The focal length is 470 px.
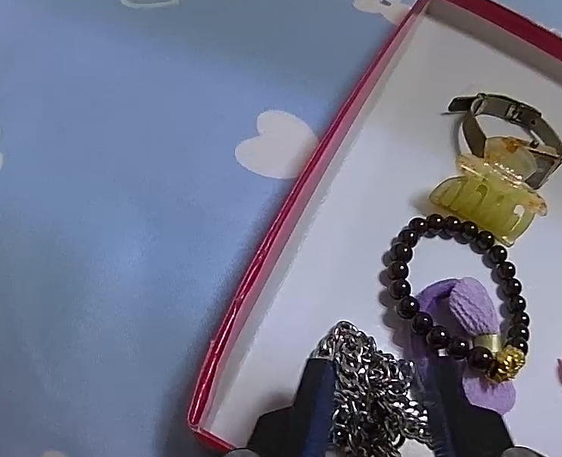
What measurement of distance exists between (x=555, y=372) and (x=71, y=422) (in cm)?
17.3

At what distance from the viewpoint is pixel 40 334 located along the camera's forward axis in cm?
13.9

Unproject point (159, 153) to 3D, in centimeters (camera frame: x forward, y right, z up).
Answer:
(18.9, -5.1, 3.1)

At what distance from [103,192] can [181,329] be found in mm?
65

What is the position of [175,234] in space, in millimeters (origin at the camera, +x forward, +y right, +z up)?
(168, -39, -2)

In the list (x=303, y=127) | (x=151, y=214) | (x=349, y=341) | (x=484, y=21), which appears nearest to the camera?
(x=349, y=341)

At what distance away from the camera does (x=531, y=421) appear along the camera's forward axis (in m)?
0.141

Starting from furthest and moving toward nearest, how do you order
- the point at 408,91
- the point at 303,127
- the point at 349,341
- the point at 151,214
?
the point at 408,91 > the point at 303,127 > the point at 151,214 > the point at 349,341

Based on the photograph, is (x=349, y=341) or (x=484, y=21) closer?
(x=349, y=341)

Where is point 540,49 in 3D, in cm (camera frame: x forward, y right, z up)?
(26.0, 16.5, 12.2)

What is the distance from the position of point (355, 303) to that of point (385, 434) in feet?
0.154

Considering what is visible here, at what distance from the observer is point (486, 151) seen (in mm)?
181

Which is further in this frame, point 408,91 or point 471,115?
point 408,91

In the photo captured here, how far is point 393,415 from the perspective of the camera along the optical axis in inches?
5.31

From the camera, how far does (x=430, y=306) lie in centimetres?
15.4

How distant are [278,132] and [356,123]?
0.034 m

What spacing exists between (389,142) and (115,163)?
0.391ft

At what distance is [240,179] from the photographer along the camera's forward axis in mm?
186

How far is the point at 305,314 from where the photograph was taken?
15.5cm

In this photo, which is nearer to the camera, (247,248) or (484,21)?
(247,248)

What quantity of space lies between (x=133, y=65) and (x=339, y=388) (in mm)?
180

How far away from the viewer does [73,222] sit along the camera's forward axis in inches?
6.51

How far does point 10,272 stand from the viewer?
0.491 ft
